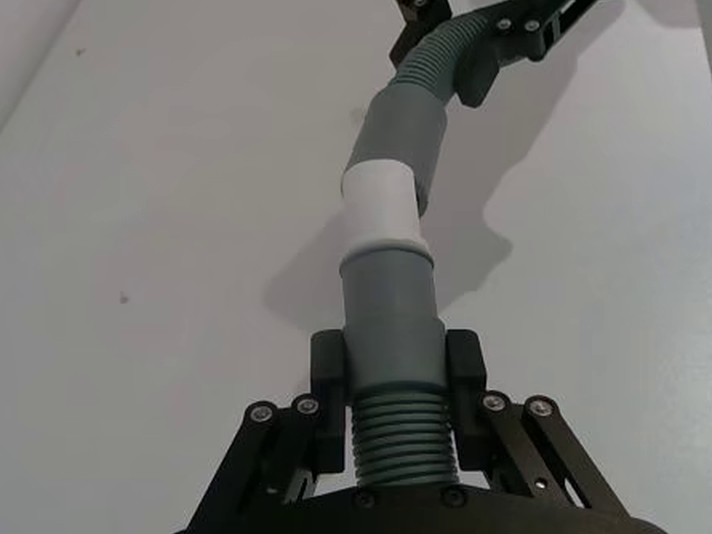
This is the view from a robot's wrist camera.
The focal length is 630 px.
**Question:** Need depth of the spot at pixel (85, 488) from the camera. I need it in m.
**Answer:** roughly 0.272 m

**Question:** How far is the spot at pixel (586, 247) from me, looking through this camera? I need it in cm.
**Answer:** roughly 31.2 cm

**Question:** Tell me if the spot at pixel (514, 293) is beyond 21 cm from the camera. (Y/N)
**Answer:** Y

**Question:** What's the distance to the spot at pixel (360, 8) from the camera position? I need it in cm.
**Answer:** roughly 47.7 cm

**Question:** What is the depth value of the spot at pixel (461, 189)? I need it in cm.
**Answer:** roughly 34.6 cm

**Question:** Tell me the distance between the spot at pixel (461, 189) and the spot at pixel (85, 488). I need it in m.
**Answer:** roughly 0.235 m

